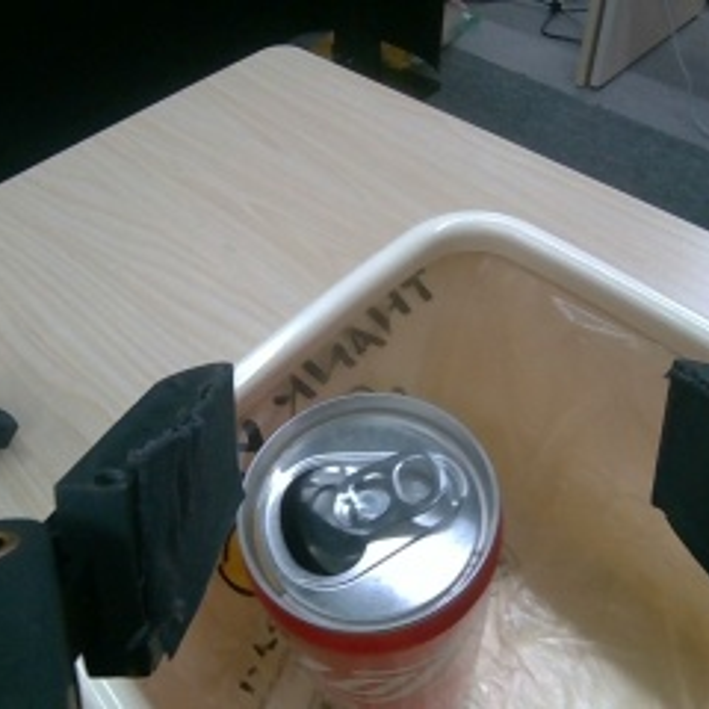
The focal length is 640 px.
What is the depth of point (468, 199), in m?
0.428
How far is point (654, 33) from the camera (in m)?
1.705
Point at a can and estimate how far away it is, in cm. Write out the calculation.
Position in the image: (370, 521)
Edge pixels: (243, 550), (497, 550)
Apparent size = 497 − 243 = 254 px
Actual size ≈ 5.0 cm
Distance from the camera = focal length × actual size / apparent size = 640 × 5.0 / 254 = 12.6 cm
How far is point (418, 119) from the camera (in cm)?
48.8
